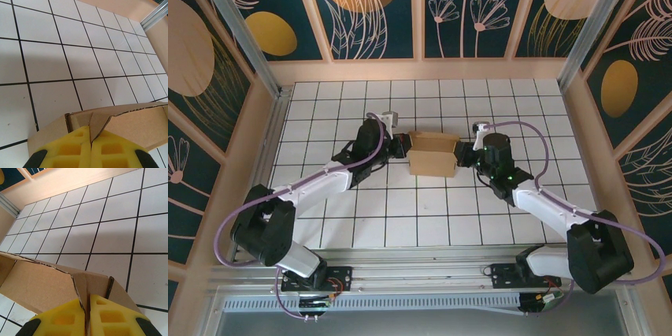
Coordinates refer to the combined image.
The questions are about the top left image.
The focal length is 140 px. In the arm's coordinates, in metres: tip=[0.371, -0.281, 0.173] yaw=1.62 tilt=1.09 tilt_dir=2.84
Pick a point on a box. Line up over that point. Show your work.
Box: pixel (132, 129)
Where the gripper would land: (29, 151)
Gap right in the image ≈ 0.079 m
Gap up in the image ≈ 0.017 m
Image right, in the arm's axes = (cos(yaw), sin(yaw)) = (cos(1.62), sin(1.62)) = (-0.049, 0.999)
Image up, in the arm's axes = (-sin(yaw), cos(yaw)) = (-0.999, -0.049)
Move = gap right × image right + gap up × image up = 0.079 × (-0.049, 0.999) + 0.017 × (-0.999, -0.049) = (-0.021, 0.078) m
New position = tip + move = (0.371, -0.281) + (-0.021, 0.078) = (0.350, -0.203) m
Length of the move = √((-0.021)² + 0.078²) = 0.081 m
Lined up before the move (within 0.02 m)? 0.081 ≥ 0.02, so no
